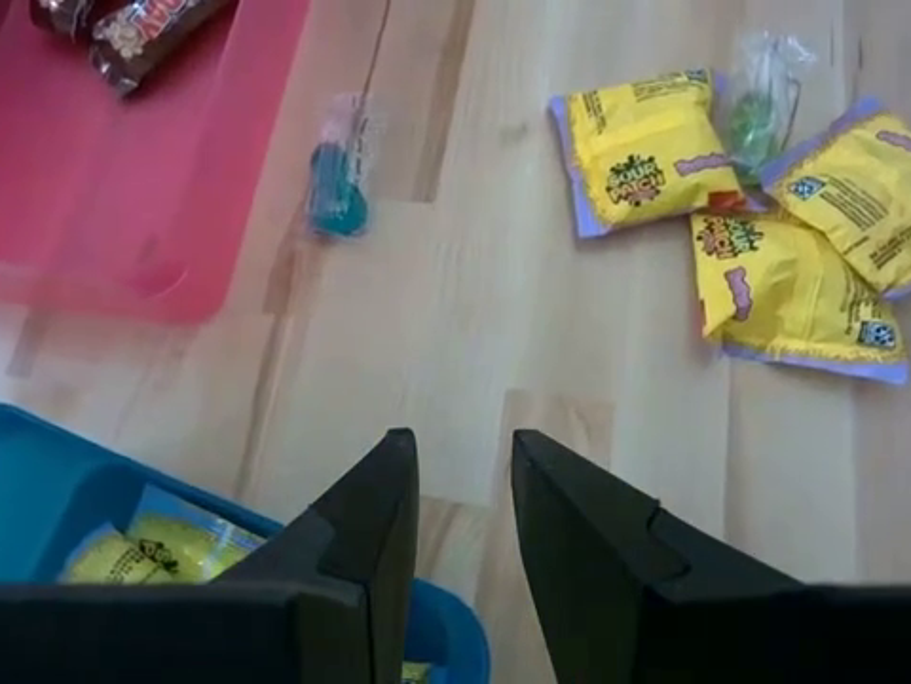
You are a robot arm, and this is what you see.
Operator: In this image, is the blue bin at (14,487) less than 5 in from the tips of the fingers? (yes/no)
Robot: no
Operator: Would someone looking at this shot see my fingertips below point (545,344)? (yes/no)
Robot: yes
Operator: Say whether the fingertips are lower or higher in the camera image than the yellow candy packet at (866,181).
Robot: lower
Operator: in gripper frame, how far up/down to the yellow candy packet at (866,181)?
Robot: up: 1.4 in
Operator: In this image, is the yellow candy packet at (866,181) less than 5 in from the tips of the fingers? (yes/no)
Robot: no
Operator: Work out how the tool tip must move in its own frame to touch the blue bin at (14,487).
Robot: left: 6.1 in, down: 2.7 in and forward: 3.7 in
